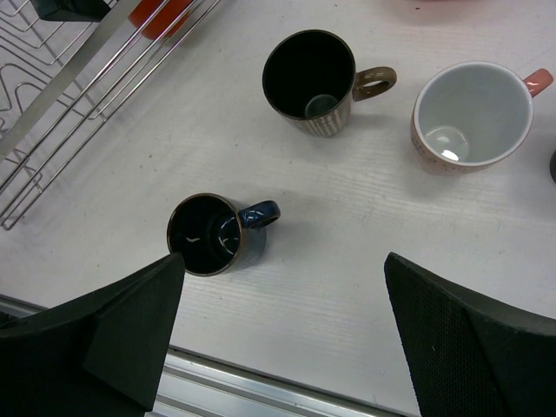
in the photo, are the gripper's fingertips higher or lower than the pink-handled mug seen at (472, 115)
In the photo, the gripper's fingertips appear lower than the pink-handled mug seen at (472, 115).
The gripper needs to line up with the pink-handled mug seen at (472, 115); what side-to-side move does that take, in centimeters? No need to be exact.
For the pink-handled mug seen at (472, 115): 14 centimeters right.
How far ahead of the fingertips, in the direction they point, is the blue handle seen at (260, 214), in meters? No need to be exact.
Still 0.08 meters.
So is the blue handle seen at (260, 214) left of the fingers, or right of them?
The blue handle seen at (260, 214)? left.
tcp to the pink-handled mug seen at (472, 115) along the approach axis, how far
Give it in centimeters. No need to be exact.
That'd be 14 centimeters.
